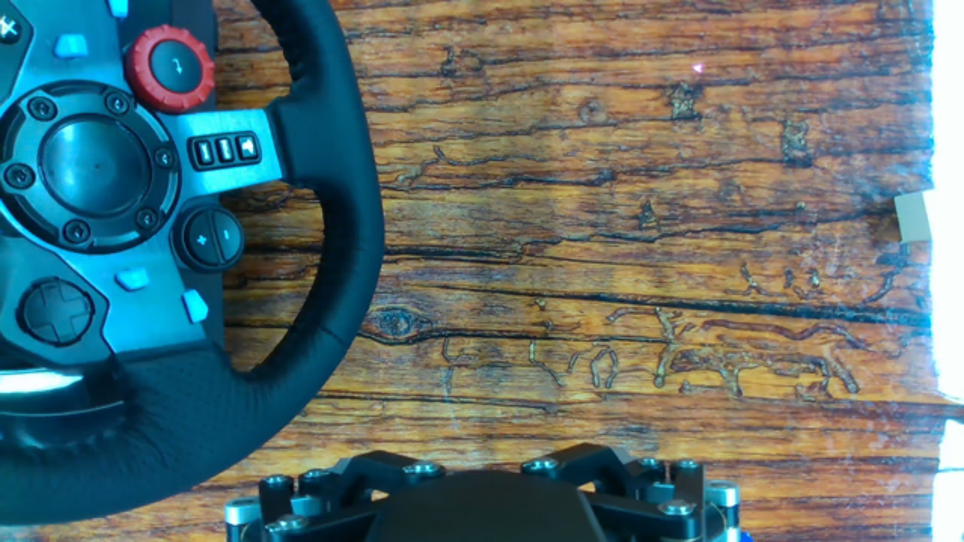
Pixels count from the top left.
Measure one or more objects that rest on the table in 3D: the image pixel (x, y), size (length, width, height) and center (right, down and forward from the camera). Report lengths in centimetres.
1. small grey block: [912, 210]; [2.9, 1.5, 1.5]; [27.6, -3.5, 43.5] cm

